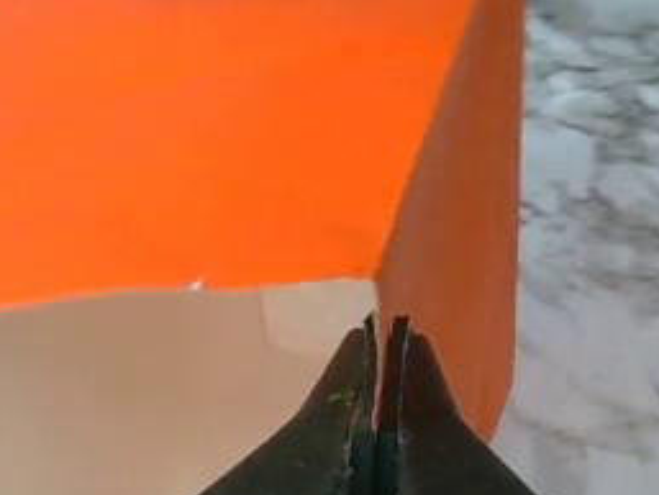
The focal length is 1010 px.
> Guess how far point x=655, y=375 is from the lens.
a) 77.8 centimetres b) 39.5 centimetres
b) 39.5 centimetres
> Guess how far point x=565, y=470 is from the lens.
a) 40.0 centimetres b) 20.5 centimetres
a) 40.0 centimetres
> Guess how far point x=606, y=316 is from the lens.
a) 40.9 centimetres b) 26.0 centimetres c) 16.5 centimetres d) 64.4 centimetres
a) 40.9 centimetres
